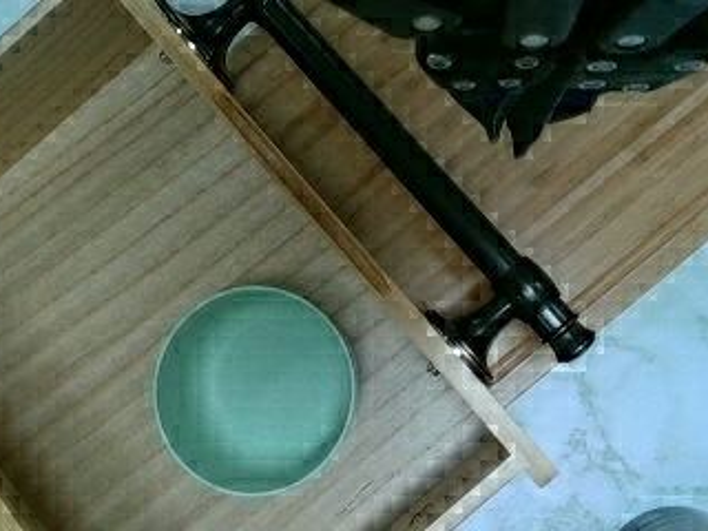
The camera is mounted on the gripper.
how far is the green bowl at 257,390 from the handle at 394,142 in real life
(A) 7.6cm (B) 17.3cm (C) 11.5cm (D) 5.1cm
B
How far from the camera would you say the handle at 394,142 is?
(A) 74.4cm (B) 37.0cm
B
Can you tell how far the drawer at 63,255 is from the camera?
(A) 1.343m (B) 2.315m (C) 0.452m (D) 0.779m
C
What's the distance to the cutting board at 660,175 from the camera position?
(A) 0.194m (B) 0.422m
B
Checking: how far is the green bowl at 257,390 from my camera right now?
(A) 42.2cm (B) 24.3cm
A
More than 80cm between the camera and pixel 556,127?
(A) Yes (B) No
B
